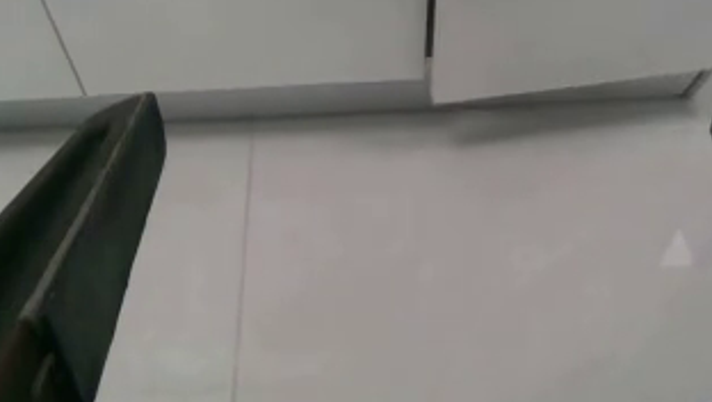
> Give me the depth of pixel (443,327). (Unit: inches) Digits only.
31.1
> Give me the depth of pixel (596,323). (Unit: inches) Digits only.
31.1
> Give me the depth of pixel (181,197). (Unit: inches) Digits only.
35.1
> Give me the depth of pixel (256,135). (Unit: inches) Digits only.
37.1
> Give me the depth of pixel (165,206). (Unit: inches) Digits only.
34.9
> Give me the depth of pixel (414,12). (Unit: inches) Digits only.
30.3
